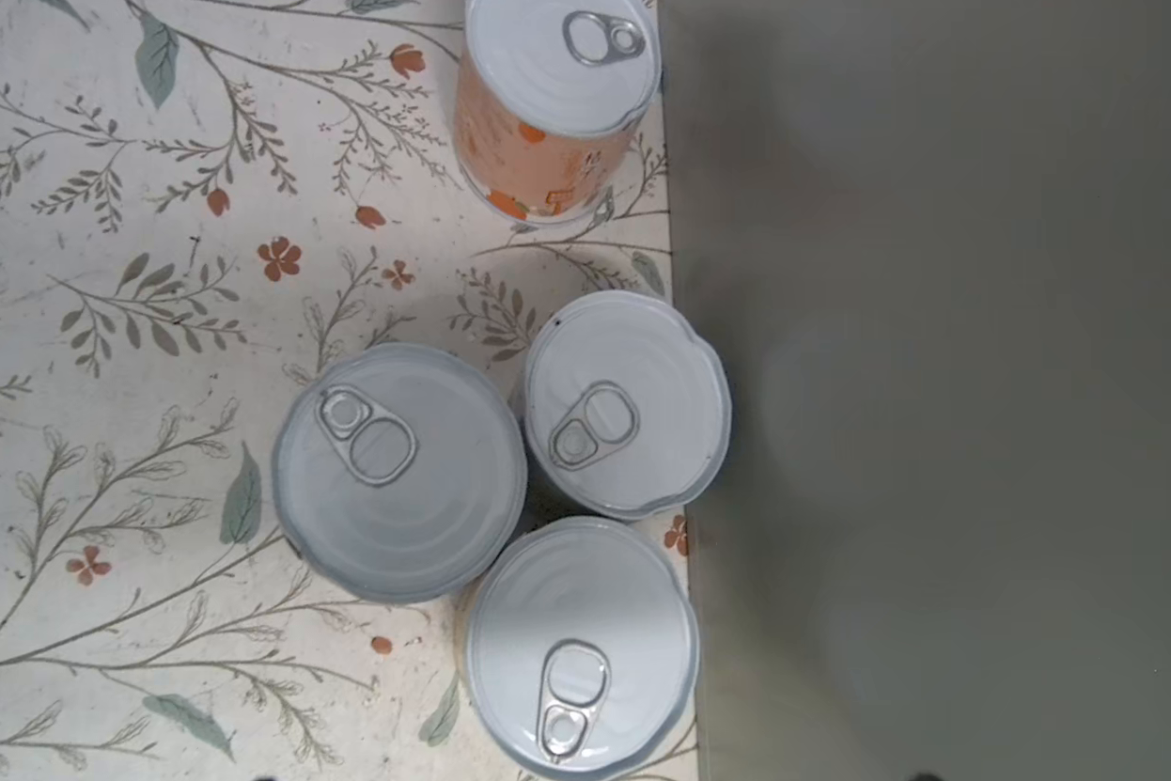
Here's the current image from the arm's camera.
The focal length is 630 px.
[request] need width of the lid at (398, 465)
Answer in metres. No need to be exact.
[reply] 0.07
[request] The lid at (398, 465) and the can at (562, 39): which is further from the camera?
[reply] can
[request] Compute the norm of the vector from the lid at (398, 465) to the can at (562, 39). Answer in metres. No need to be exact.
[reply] 0.16
